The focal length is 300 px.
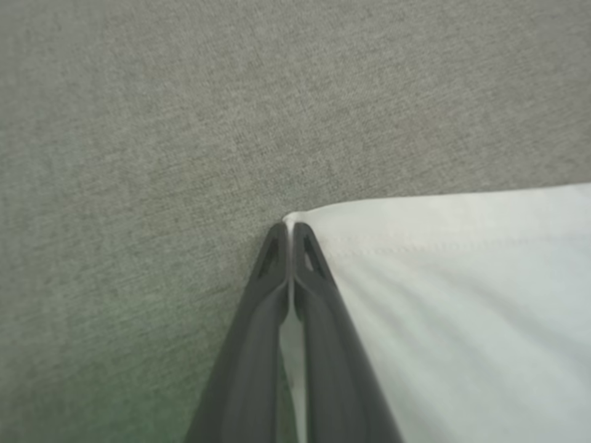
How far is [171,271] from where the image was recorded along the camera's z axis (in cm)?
9.0

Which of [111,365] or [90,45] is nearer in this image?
[111,365]

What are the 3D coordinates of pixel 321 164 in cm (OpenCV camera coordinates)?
(0.9, -1.9, 9.7)

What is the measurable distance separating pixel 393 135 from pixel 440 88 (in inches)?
1.04

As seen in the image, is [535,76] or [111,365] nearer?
[111,365]

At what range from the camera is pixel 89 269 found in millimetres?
89

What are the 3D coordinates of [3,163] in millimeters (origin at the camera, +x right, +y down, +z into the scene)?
(-96, -19, 95)

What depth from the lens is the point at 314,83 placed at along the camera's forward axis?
0.103 metres

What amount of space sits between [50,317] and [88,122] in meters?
0.062

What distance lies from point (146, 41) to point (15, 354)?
110 mm

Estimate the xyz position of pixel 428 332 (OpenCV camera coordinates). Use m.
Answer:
(0.040, 0.033, 0.090)

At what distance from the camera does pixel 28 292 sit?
88 mm

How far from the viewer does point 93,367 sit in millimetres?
85

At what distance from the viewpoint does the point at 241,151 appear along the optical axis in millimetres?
97

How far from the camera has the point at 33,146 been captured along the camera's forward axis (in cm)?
9.7

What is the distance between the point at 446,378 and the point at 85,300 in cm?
10.9

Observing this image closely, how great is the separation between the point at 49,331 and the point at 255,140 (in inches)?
3.29

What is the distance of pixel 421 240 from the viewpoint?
0.313 feet

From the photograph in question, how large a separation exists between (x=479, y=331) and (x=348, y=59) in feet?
0.329

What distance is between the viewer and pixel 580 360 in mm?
89
